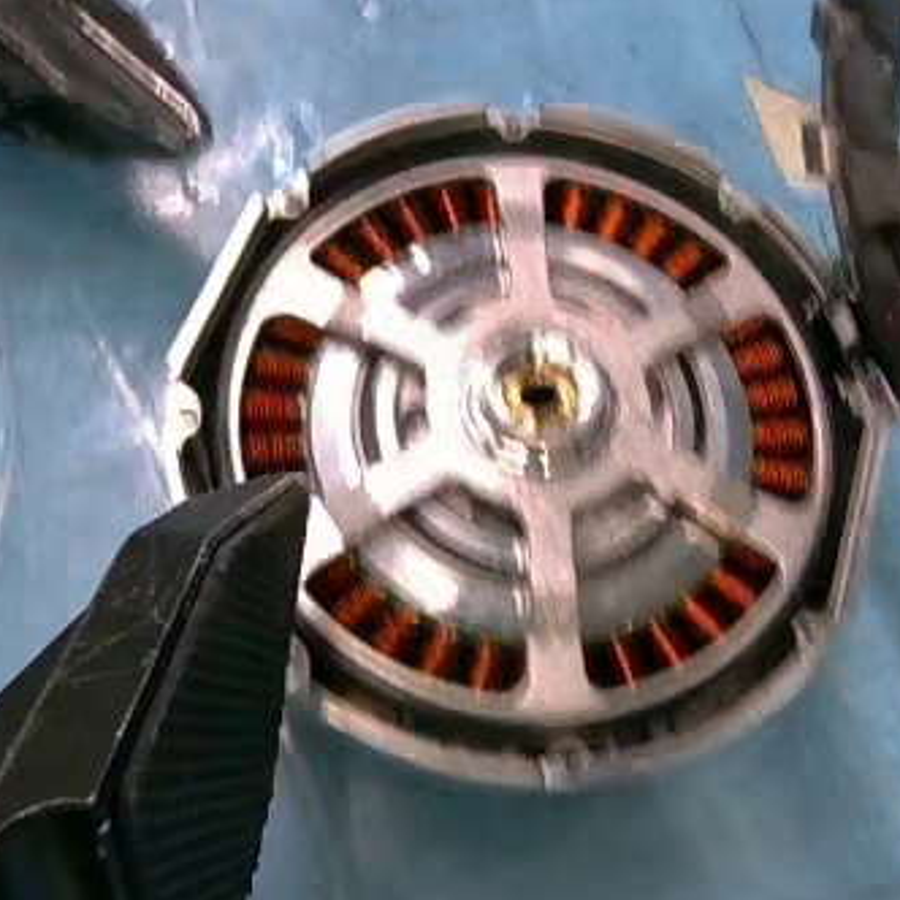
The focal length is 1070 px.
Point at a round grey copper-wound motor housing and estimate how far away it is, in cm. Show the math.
Location: (565, 386)
Edge pixels: (357, 131), (712, 744)
Size in pixels = √((712 - 357)² + (744 - 131)²) = 708 px
Physical size ≈ 8.7 cm
Depth = focal length · physical size / size in pixels = 1070 · 8.7 / 708 = 13.1 cm
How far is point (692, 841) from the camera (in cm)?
14.9
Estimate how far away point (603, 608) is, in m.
0.127
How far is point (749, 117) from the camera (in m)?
0.205
